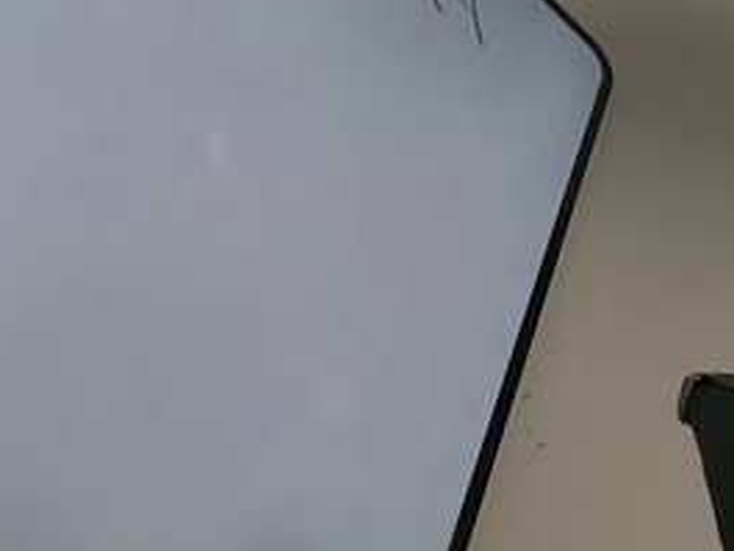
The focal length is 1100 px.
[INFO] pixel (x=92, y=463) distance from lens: 19.2 cm
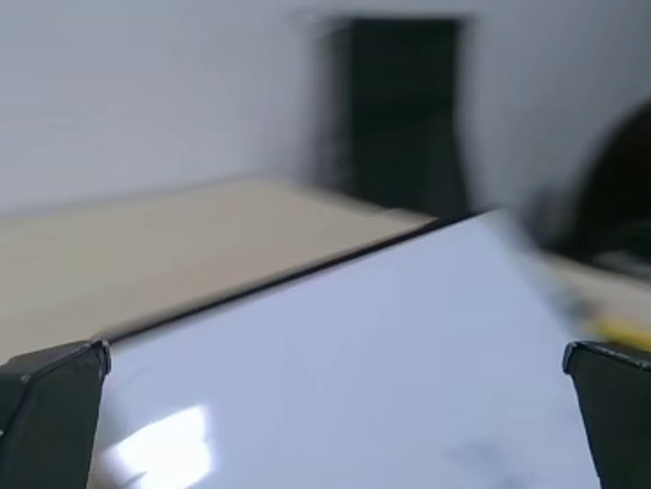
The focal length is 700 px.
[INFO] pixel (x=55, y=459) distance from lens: 7.6 cm
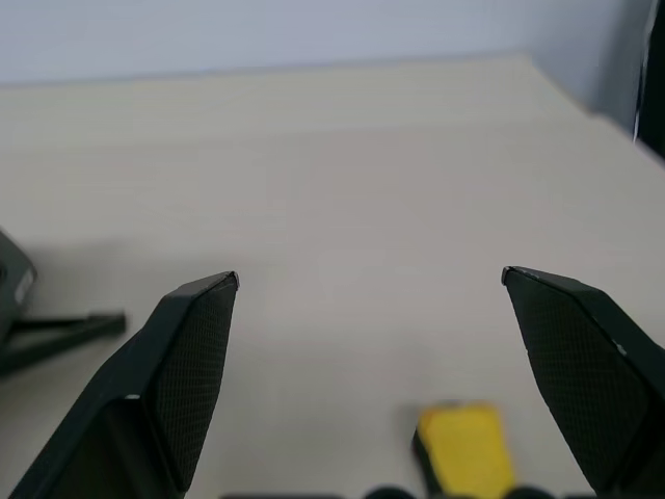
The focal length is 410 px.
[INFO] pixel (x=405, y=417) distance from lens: 18.4 cm
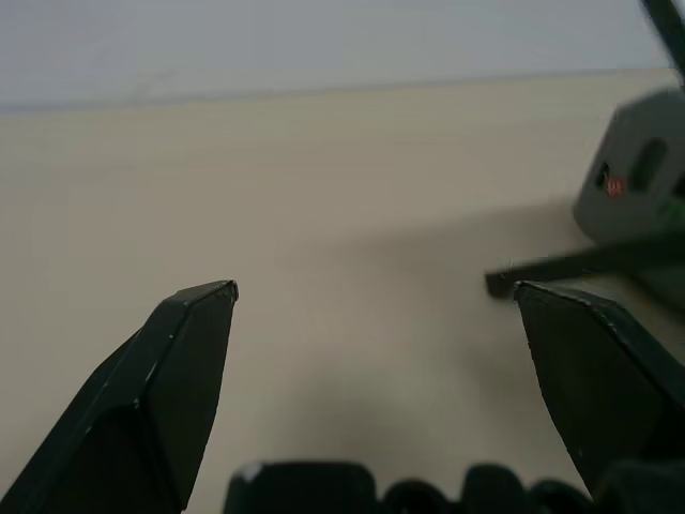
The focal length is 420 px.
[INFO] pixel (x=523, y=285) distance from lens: 10.2 cm
